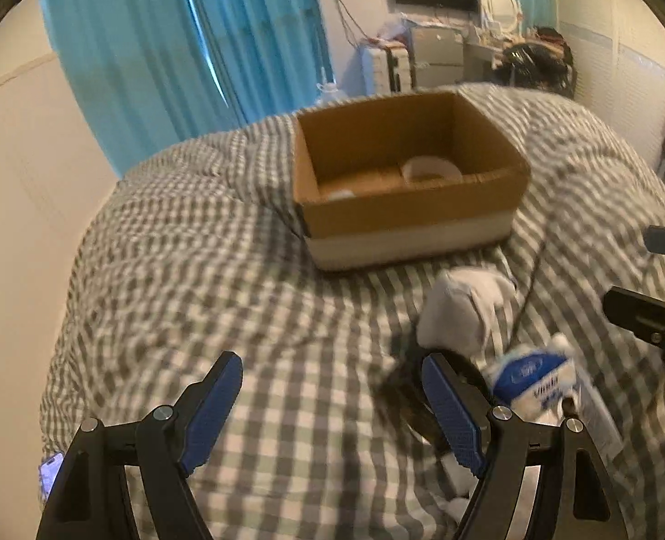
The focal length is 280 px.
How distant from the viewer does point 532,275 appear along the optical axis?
22.8cm

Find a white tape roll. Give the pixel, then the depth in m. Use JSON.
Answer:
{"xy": [431, 170], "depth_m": 0.347}

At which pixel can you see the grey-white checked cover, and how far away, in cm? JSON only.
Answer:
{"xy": [251, 290], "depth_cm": 23.0}

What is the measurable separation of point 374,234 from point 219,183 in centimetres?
31.1

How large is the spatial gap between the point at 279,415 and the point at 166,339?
0.338 feet

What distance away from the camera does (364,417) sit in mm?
158

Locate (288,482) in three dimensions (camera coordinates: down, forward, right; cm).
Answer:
(10.8, 11.3, -2.3)

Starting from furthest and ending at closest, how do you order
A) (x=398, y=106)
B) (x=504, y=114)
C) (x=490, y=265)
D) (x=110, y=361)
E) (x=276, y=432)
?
(x=504, y=114), (x=398, y=106), (x=490, y=265), (x=110, y=361), (x=276, y=432)

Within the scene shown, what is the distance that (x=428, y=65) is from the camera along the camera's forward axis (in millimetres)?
1512

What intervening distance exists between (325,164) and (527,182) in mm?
264

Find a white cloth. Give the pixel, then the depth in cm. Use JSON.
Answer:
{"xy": [461, 312], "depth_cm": 17.7}

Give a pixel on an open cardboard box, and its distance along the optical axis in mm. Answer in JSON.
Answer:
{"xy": [416, 216], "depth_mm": 225}

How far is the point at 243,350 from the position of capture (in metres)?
0.183

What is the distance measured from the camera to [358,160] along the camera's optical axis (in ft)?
1.244

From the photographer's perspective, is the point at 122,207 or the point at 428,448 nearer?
the point at 428,448

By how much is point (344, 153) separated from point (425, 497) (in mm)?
389

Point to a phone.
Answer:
[49, 471]

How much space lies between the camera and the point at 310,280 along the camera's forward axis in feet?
0.871

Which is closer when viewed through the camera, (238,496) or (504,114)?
(238,496)

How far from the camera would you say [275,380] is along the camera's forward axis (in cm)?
16.5

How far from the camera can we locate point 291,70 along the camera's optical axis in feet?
6.059

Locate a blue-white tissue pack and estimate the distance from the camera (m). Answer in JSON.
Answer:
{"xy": [529, 376], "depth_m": 0.134}

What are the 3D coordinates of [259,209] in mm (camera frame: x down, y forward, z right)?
(-78, 346, -92)
